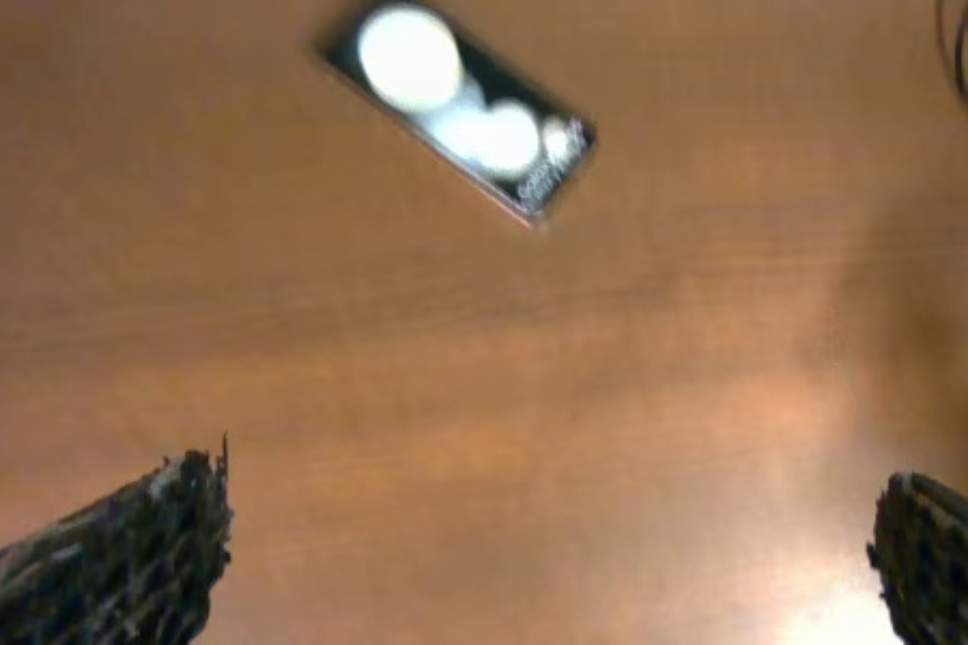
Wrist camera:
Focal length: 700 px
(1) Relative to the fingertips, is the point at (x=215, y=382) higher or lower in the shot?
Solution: higher
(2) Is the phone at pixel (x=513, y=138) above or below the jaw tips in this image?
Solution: above
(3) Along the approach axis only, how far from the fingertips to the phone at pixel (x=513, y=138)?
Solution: around 339 mm
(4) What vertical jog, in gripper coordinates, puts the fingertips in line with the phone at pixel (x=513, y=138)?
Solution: 48 mm down
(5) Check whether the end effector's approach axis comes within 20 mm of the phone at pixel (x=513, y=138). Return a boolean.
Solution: false
